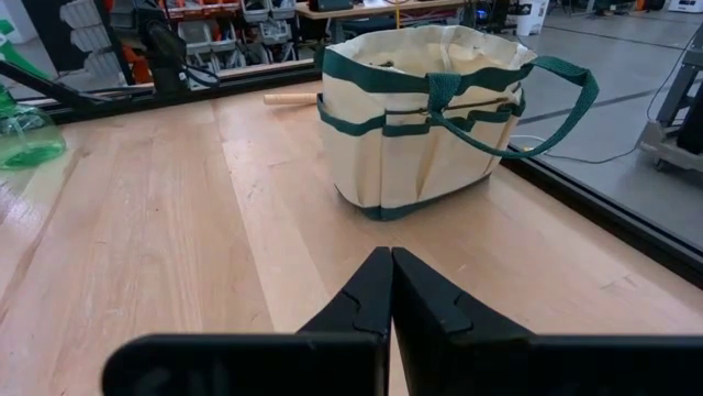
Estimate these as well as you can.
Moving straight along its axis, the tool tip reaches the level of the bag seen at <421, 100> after 6.8 inches.
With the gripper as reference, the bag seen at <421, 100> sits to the right.
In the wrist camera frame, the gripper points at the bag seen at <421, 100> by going up.
